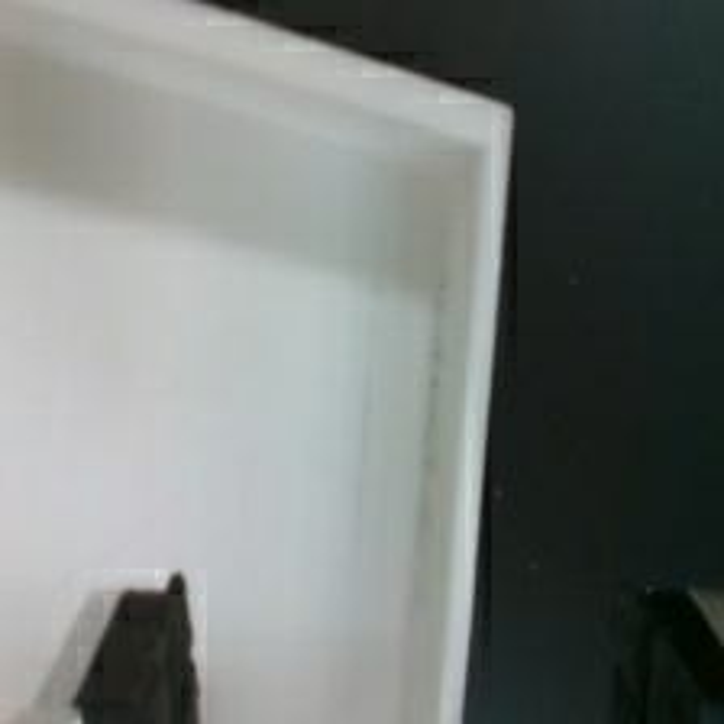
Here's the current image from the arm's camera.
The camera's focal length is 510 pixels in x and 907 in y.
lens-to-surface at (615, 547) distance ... 0.229 metres
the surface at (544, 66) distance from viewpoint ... 0.214 metres
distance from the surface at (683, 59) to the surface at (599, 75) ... 0.041 metres
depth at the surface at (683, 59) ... 0.224 metres
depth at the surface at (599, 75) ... 0.218 metres
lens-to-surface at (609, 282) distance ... 0.223 metres
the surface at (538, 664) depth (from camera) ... 0.226 metres
